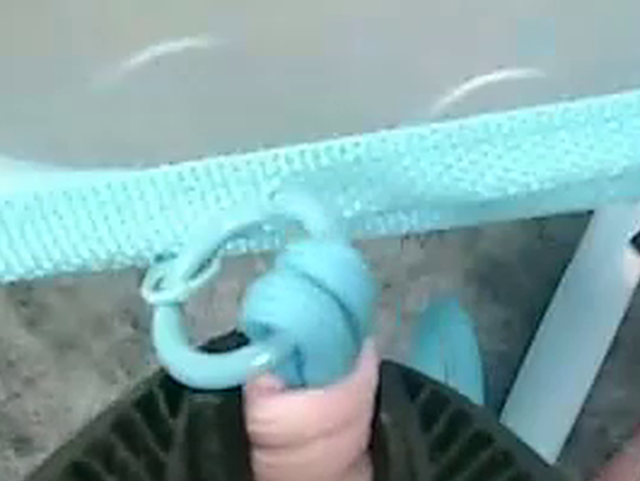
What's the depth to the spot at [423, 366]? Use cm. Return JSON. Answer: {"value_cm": 16.7}
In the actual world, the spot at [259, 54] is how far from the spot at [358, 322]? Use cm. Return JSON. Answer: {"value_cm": 5.9}
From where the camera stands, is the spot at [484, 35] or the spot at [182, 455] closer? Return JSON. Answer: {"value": "spot at [182, 455]"}
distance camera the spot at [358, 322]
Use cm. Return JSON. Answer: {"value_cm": 12.4}
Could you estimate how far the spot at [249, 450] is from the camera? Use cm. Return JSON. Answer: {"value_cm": 12.3}
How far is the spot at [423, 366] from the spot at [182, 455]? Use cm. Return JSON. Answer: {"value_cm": 6.3}
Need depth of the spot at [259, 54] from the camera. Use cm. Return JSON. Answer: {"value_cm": 16.7}
